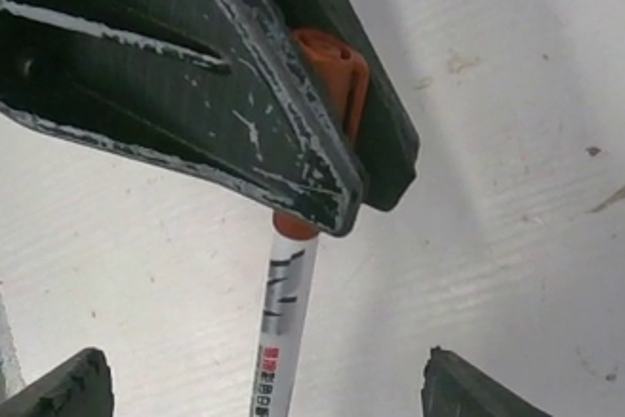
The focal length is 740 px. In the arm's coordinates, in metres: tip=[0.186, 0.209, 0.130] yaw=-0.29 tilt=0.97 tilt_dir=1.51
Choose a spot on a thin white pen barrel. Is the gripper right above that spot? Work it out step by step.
Thin white pen barrel: pixel (292, 263)
Where the gripper would land: (376, 346)
Gap right in the picture ≈ 0.002 m
Gap up in the picture ≈ 0.021 m
Picture right, in the arm's axes = (cos(yaw), sin(yaw)) = (cos(-0.29), sin(-0.29)) = (0.958, -0.286)
Picture up, in the arm's axes = (-sin(yaw), cos(yaw)) = (0.286, 0.958)
Move = gap right · picture right + gap up · picture up = 0.002 · (0.958, -0.286) + 0.021 · (0.286, 0.958) = (0.008, 0.020) m
Goal = tip + move = (0.186, 0.209) + (0.008, 0.020) = (0.194, 0.229) m
Length of the move = √(0.008² + 0.020²) = 0.022 m
Lined up (within 0.02 m)? 0.022 ≥ 0.02, so no
